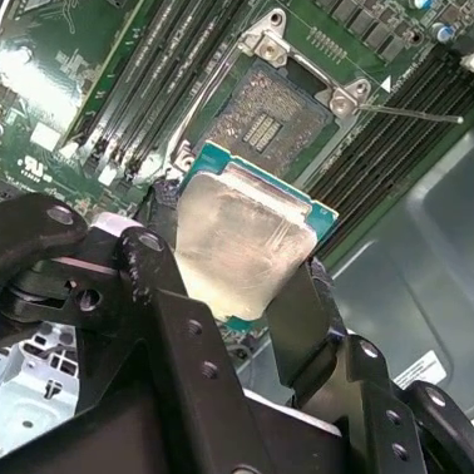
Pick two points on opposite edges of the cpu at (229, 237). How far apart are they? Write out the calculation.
Physical size ≈ 4.0 cm
Edge pixels: (175, 206), (291, 272)
Size in the image = √((291 − 175)² + (272 − 206)²) = 133 px
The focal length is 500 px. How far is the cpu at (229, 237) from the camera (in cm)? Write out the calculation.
Distance = focal length × physical size ÷ size in the image = 500 × 4.0 ÷ 133 = 15.0 cm
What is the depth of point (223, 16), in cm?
23.3
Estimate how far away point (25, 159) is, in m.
0.28
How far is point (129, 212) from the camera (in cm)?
29.4
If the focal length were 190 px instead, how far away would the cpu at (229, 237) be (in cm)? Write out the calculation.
Distance = focal length × physical size ÷ size in the image = 190 × 4.0 ÷ 133 = 5.7 cm
